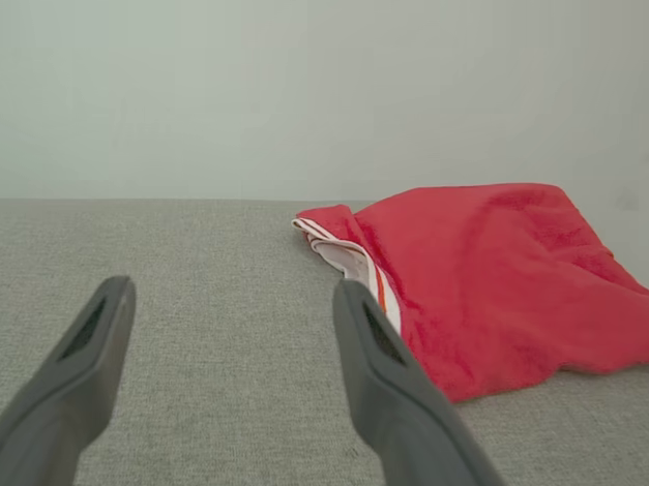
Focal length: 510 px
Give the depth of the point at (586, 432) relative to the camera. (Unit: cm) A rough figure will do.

27 cm

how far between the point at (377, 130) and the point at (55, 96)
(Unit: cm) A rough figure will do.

40 cm

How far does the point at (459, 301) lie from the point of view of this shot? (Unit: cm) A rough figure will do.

31 cm

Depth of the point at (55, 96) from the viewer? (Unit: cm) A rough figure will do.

58 cm

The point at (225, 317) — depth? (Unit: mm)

287 mm

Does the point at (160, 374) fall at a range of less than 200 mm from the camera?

no

